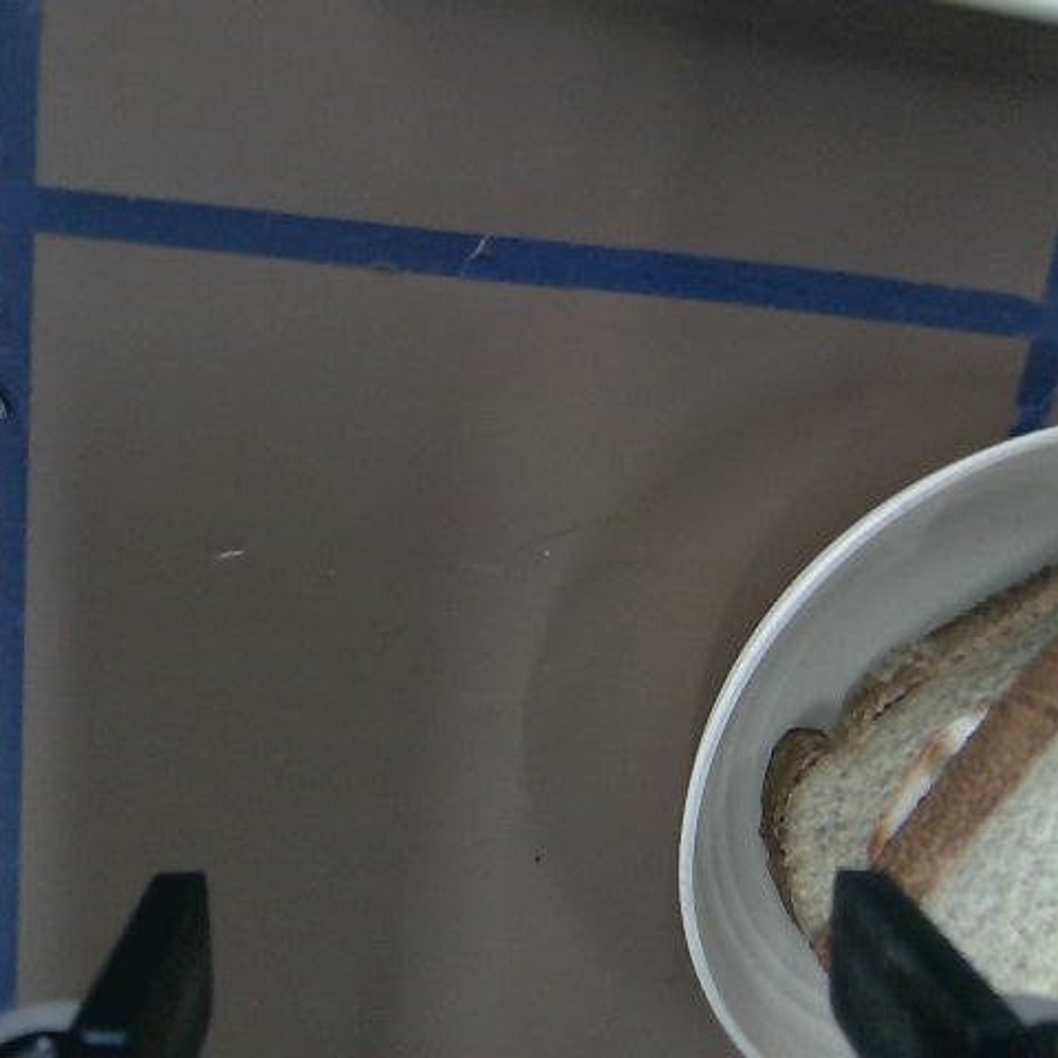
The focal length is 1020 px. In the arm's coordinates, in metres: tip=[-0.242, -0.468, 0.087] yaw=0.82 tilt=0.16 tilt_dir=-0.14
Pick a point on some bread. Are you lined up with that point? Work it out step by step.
Bread: at (966, 776)
Where the gripper would land: (447, 675)
Gap right in the image: about 0.113 m
Gap up in the image: about -0.017 m
Image right, in the arm's axes = (cos(yaw), sin(yaw)) = (cos(0.82), sin(0.82)) = (0.682, 0.731)
Image up, in the arm's axes = (-sin(yaw), cos(yaw)) = (-0.731, 0.682)
Move = gap right * image right + gap up * image up = 0.113 * (0.682, 0.731) + (-0.017) * (-0.731, 0.682) = (0.089, 0.071) m
Target = tip + move = (-0.242, -0.468) + (0.089, 0.071) = (-0.153, -0.397) m
Distance to move = sqrt(0.089^2 + 0.071^2) = 0.114 m
Lined up (within 0.02 m)? 0.114 >= 0.02, so no
